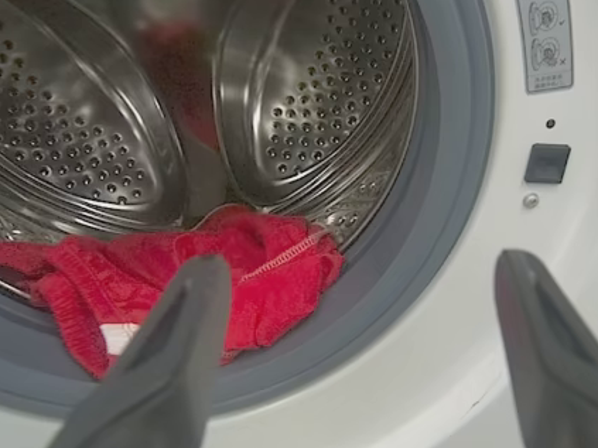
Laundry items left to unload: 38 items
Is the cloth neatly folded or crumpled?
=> The cloth is crumpled.
distance from camera to point (57, 385)?
=> Approximately 38.6 centimeters.
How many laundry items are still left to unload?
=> There are 38 items left to unload.
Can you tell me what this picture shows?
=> A gripper is in front of an open front-loading washing machine with a red piece of fabric lying at the mouth of its metal drum.
How far away does point (289, 308) sit from the point where this was shot?
=> Approximately 41.1 centimeters.
I need to know which is nearer the camera, the drum seen at (48, 78) or point (399, 385).
=> Point (399, 385).
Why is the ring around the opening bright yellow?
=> It's grey, not yellow.
